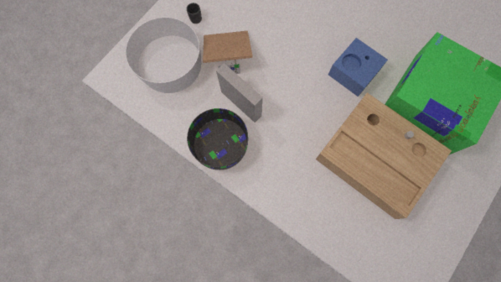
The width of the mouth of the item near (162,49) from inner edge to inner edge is 16 centimeters.
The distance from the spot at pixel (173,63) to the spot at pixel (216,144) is 22 centimeters.
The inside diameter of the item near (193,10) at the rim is 3 centimeters.
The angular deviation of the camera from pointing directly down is 16°.
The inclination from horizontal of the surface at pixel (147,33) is 84°.
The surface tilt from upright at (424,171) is 90°.
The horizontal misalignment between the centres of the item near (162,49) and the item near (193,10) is 14 centimeters.
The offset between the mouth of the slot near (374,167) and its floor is 1 centimeter.
